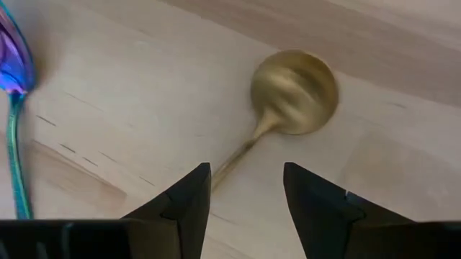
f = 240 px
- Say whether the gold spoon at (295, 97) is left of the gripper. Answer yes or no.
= No.
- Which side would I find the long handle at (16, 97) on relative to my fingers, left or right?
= left
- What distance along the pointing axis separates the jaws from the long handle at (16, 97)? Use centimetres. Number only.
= 4.6
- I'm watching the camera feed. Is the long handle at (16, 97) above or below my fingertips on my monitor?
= Above.
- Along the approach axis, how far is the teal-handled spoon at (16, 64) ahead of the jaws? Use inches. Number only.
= 1.5
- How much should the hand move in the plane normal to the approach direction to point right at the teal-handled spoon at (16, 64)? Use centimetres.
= left 12.9, then up 4.5
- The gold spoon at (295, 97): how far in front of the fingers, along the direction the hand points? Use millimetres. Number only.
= 14
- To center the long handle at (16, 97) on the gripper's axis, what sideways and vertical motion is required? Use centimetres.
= left 14.2, then up 2.4
